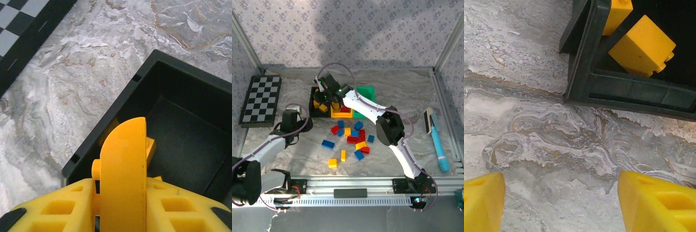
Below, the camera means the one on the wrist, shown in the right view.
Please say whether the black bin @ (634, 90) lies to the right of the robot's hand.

yes

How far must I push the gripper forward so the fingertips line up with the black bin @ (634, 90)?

0.070 m

